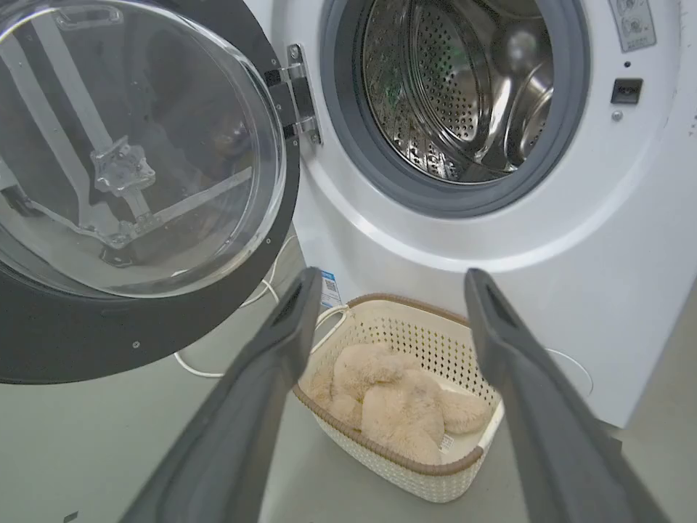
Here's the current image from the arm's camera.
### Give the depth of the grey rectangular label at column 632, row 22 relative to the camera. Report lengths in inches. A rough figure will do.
About 10 inches.

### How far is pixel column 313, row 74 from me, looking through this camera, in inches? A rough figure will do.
About 20 inches.

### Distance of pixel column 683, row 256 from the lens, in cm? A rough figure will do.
About 31 centimetres.

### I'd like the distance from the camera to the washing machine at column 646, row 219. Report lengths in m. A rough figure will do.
About 0.32 metres.

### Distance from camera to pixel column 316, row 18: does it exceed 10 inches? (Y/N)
Y.

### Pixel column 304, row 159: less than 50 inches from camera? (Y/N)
Y.

